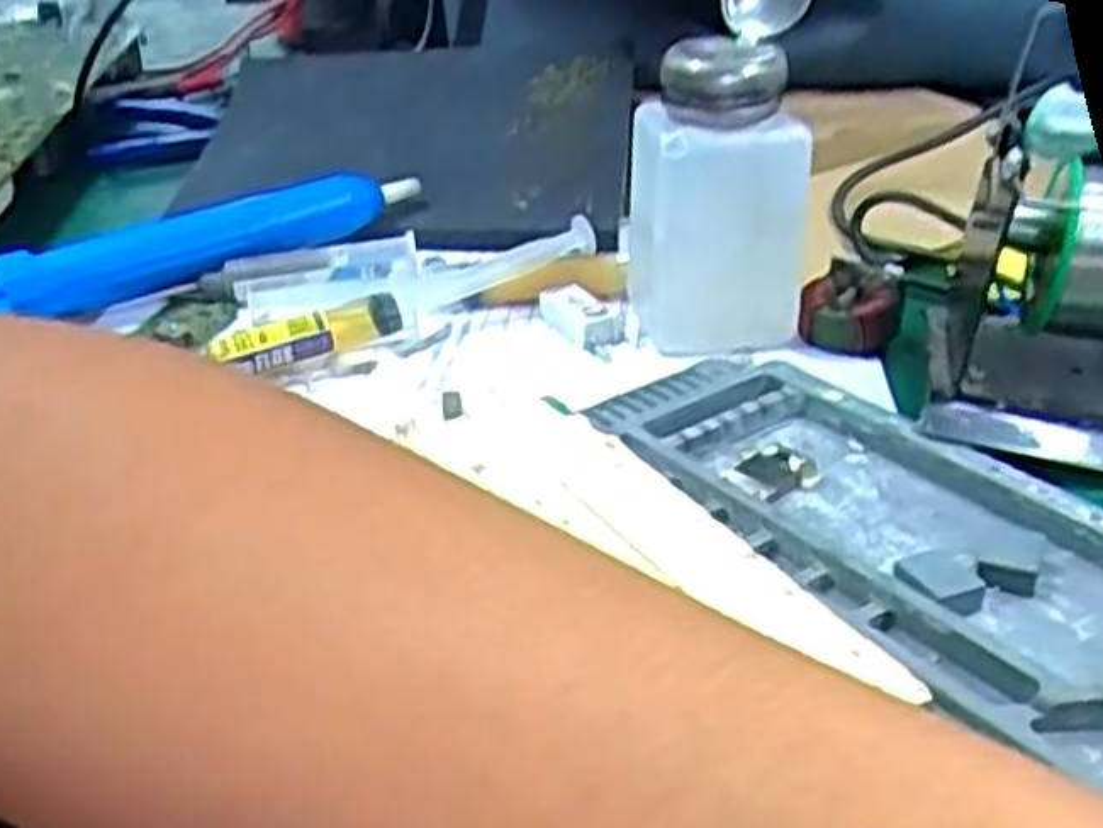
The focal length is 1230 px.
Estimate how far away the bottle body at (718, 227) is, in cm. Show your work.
Edge pixels: (661, 101), (662, 354)
Real span ≈ 9.0 cm
Span in the image = √((662 - 661)² + (354 - 101)²) = 253 px
Distance from the camera = focal length × real span / span in the image = 1230 × 9.0 / 253 = 43.8 cm
